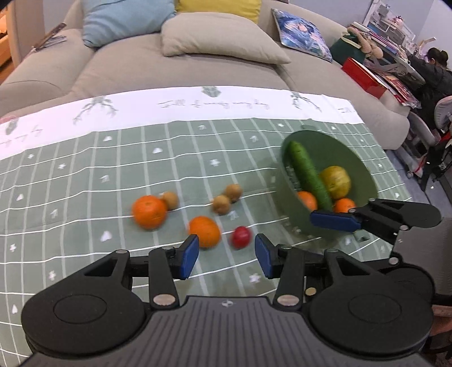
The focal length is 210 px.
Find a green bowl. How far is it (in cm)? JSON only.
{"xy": [325, 150], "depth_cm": 36.4}
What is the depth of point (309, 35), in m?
0.84
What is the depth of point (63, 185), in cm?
27.5
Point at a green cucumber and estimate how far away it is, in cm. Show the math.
Location: (303, 167)
Edge pixels: (299, 182), (317, 173)
Apparent span = sqrt((317 - 299)^2 + (182 - 173)^2) = 20 px
Actual span ≈ 3.3 cm
Distance from the camera = focal length * actual span / apparent span = 210 * 3.3 / 20 = 34.6 cm
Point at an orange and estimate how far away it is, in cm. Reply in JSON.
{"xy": [149, 211], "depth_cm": 25.5}
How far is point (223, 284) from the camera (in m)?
0.25
